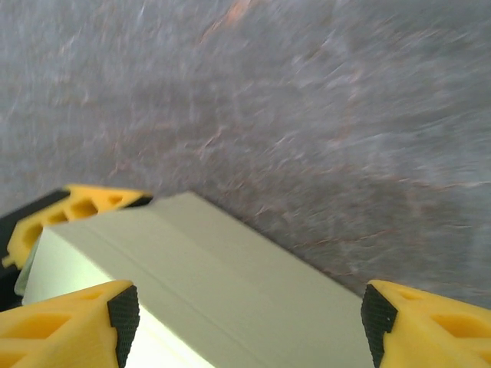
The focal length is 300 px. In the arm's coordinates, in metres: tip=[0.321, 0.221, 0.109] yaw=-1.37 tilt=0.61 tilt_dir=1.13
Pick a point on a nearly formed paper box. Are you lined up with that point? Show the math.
Nearly formed paper box: at (205, 308)
Spot straight below the gripper: (327, 228)
Error right in the image ≈ -0.025 m
Error up in the image ≈ -0.015 m
Image right, in the arm's axes = (cos(yaw), sin(yaw)) = (cos(-1.37), sin(-1.37)) = (0.199, -0.980)
Image up, in the arm's axes = (-sin(yaw), cos(yaw)) = (0.980, 0.199)
Move = error right * image right + error up * image up = -0.025 * (0.199, -0.980) + (-0.015) * (0.980, 0.199) = (-0.020, 0.022) m
Goal = tip + move = (0.321, 0.221) + (-0.020, 0.022) = (0.301, 0.243) m
Length of the move = sqrt((-0.020)^2 + 0.022^2) = 0.030 m
Lined up (within 0.02 m)? 0.030 >= 0.02, so no
